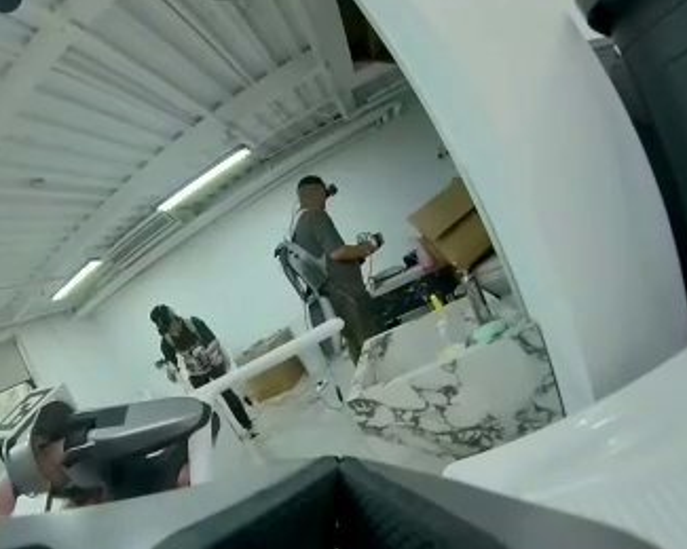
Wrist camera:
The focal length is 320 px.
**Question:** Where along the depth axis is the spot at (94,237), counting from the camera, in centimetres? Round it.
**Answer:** around 309 cm

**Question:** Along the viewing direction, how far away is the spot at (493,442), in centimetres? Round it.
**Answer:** around 63 cm

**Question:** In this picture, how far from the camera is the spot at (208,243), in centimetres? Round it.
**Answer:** around 419 cm

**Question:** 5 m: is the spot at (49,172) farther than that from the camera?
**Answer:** no

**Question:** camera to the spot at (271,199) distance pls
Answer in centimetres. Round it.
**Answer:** around 415 cm

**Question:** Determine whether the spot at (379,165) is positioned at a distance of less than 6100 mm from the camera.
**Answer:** yes

